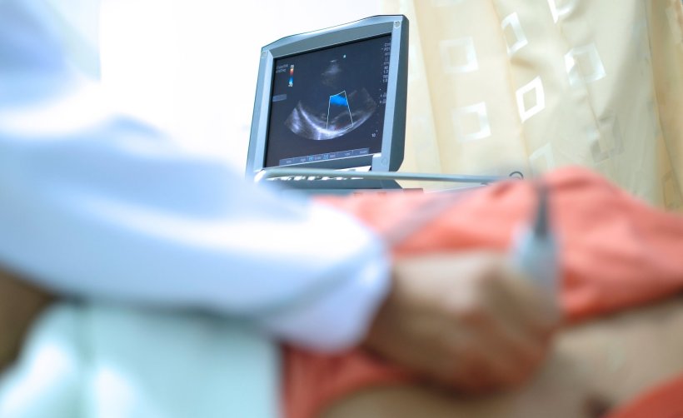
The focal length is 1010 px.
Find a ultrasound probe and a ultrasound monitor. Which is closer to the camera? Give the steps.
Ultrasound probe: pixel (539, 248), depth ≈ 99.8 cm
Ultrasound monitor: pixel (333, 98), depth ≈ 194.8 cm
Compare the depths: 99.8 < 194.8
Answer: ultrasound probe
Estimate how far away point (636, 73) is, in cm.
191.0
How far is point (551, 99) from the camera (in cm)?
196.1
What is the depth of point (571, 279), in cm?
107.8
